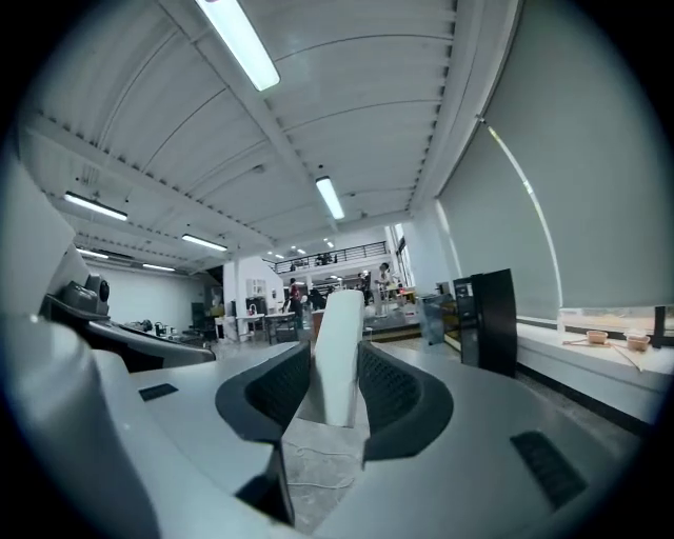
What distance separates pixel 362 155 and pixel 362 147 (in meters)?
0.131

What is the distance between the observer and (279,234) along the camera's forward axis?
13.226 ft

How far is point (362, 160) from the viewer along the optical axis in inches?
79.75

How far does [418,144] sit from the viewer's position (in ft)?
5.805

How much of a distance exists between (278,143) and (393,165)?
1.729 metres

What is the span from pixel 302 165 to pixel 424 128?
5.548 feet

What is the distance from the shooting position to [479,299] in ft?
3.179

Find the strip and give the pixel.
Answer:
[339, 353]

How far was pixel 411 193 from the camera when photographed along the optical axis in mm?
3000

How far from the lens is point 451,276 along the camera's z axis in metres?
2.390

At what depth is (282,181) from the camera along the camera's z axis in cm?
219.1

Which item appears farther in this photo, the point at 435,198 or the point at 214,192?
the point at 435,198

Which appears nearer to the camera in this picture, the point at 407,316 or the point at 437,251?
the point at 437,251

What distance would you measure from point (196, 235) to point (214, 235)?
44.2cm

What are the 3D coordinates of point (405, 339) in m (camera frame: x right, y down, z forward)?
(1.381, 1.462, 2.849)

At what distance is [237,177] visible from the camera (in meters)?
1.870

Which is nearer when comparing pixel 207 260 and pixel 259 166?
pixel 259 166

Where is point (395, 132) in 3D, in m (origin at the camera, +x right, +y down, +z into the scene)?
(0.736, -1.670, 1.570)
